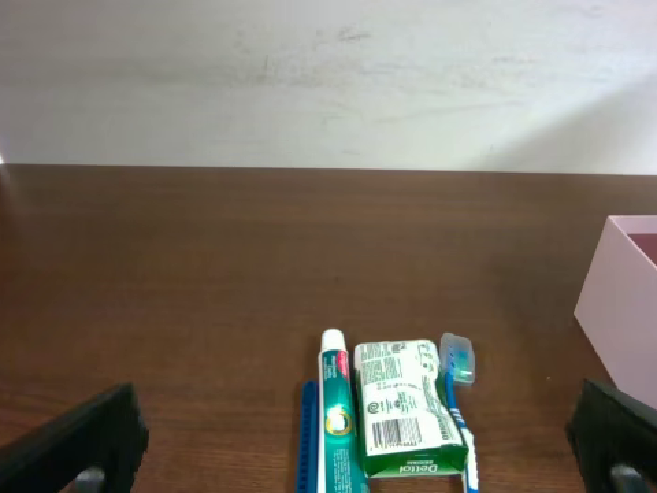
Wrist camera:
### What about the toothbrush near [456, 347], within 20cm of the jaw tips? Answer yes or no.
No.

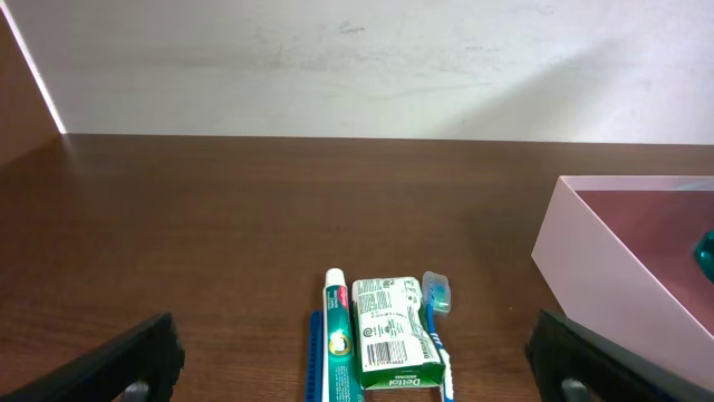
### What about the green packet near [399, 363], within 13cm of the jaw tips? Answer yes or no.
No.

